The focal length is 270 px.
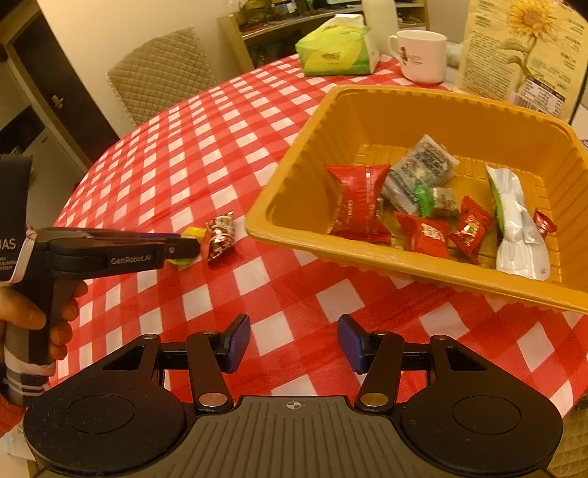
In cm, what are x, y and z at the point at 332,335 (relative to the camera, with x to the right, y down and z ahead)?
(2.8, 5.7, 18.6)

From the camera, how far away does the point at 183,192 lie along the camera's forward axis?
13.18 inches

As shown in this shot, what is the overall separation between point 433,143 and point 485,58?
22.0cm

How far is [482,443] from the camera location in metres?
0.04

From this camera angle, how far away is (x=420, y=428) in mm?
45

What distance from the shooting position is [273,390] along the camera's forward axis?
6.81 inches

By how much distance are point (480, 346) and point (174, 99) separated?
4.371ft

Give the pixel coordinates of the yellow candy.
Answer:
(193, 234)

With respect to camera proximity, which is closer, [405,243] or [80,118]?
[405,243]

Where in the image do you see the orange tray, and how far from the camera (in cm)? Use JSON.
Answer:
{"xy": [294, 184], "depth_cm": 20.1}

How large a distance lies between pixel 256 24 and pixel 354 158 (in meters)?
1.04

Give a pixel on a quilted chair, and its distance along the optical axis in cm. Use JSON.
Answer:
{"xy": [162, 74], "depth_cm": 91.2}

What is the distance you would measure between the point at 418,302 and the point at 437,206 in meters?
0.08

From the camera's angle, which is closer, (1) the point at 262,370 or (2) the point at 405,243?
(1) the point at 262,370

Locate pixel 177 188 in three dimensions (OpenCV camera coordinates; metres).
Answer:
(-0.159, -0.090, 0.348)

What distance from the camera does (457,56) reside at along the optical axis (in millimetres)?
366

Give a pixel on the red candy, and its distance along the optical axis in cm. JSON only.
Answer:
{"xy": [219, 237], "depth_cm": 24.7}

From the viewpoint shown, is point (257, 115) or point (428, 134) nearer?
point (428, 134)

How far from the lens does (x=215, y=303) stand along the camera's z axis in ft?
0.75

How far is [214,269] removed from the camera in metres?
0.25

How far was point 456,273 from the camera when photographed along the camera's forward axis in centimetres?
12.1
